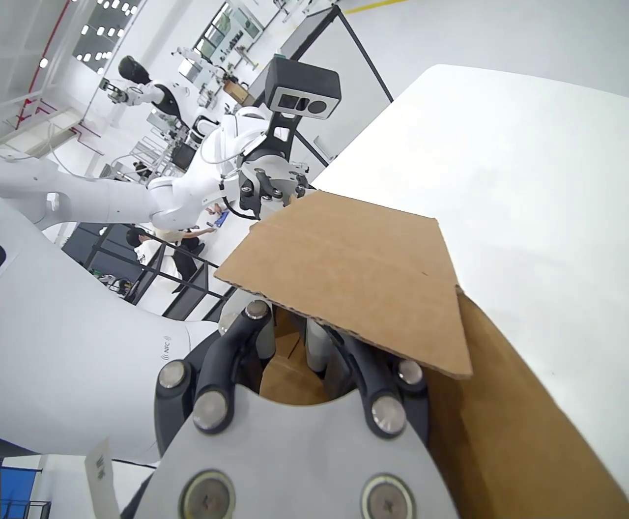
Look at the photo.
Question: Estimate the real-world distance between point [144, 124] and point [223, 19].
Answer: 8.8 ft

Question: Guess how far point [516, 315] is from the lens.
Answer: 0.9 ft

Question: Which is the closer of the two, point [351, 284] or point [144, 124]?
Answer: point [351, 284]

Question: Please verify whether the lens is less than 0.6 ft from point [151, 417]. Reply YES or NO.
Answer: NO

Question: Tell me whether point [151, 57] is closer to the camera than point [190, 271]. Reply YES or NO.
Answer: NO

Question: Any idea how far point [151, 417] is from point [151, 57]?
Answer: 22.5 ft

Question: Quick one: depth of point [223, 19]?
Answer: 14.9 ft

